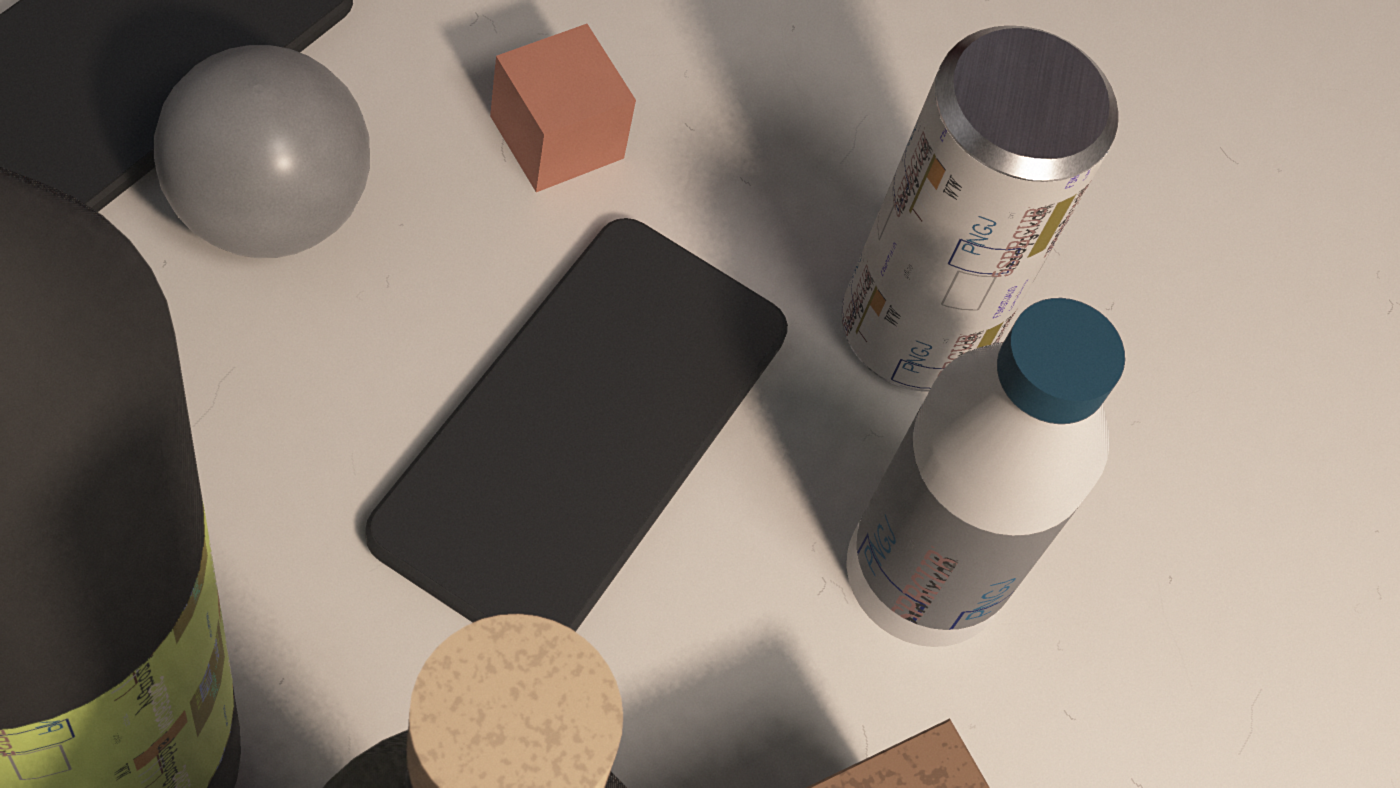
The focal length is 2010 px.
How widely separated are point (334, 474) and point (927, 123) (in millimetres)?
211

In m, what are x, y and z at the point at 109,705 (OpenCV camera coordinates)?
(-0.126, 0.067, 0.429)

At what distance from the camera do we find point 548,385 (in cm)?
63.8

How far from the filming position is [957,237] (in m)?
0.584

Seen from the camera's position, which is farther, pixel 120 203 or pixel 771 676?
pixel 120 203

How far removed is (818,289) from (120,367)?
354mm

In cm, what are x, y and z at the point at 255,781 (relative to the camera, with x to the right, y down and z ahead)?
(-12.7, 11.1, 57.4)

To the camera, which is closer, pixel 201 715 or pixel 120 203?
pixel 201 715

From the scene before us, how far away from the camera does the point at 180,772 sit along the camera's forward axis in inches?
19.67

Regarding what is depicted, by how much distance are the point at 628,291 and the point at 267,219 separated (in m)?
0.120

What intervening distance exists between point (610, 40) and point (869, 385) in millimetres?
159

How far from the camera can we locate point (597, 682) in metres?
0.286

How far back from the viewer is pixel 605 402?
0.638m

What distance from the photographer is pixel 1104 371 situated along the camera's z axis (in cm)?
50.8

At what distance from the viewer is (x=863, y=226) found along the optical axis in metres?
0.695

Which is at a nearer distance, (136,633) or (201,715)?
(136,633)

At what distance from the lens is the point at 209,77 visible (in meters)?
0.608
